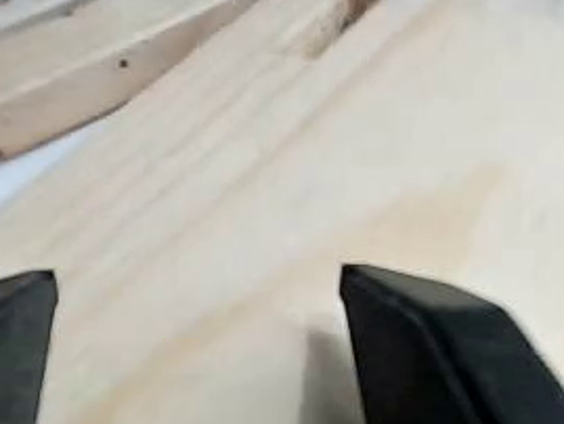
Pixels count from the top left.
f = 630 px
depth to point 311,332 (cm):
10.0
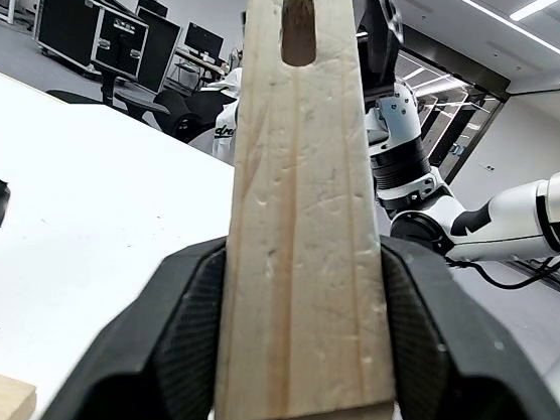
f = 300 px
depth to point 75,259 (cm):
30.2
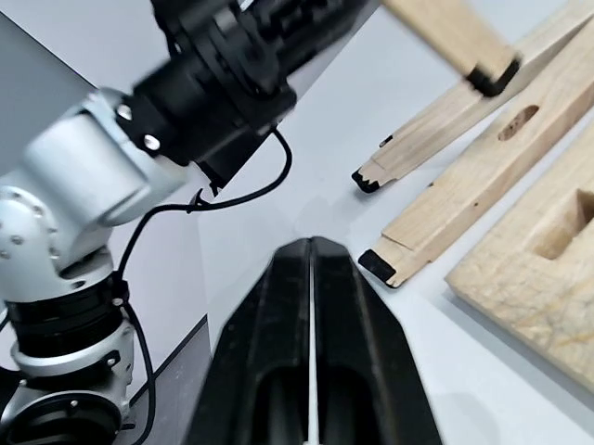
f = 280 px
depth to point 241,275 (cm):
35.7
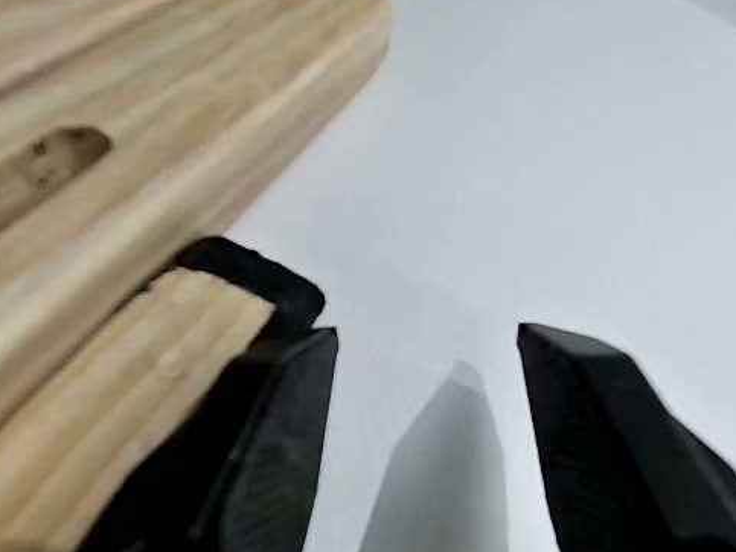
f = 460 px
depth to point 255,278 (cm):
9.2
